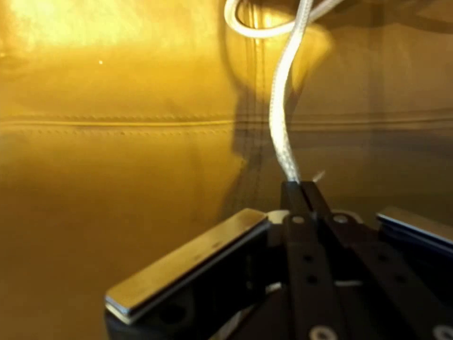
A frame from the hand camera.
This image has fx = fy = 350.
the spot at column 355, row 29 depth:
21.7 centimeters
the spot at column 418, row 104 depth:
21.6 centimeters
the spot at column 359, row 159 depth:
21.7 centimeters
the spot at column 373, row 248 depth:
9.9 centimeters
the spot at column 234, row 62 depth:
24.6 centimeters
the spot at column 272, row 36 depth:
23.2 centimeters
